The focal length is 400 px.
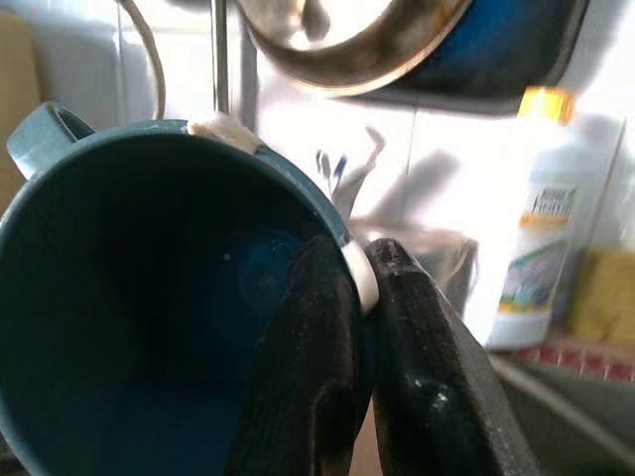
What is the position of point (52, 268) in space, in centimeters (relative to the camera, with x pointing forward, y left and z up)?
(9.3, 6.3, -0.9)

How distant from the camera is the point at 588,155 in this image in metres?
0.33

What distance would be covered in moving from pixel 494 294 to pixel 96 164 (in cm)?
35.8

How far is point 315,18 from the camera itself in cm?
37.4

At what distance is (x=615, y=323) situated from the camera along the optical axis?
40.8 centimetres

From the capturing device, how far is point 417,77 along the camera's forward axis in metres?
0.39

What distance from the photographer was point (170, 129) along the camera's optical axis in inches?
2.86

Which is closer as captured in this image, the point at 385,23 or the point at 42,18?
the point at 385,23

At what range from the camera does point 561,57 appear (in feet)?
1.19

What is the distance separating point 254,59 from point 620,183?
16.67 inches

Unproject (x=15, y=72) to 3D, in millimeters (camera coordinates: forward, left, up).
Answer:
(516, 396, 207)

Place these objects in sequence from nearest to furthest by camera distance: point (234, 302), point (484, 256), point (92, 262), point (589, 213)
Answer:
point (92, 262)
point (234, 302)
point (484, 256)
point (589, 213)

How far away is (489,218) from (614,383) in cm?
19.3

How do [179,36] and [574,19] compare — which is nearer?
[574,19]

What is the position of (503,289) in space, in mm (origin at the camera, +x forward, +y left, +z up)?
(361, -168, -52)

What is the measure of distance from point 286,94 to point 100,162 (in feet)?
1.38

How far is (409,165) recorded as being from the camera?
1.507 feet

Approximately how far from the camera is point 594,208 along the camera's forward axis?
0.42 metres

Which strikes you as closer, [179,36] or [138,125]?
[138,125]

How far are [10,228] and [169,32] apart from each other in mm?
506

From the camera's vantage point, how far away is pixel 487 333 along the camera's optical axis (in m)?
0.37

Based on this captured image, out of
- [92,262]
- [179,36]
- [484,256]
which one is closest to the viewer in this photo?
[92,262]

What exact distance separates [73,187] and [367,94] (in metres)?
0.39
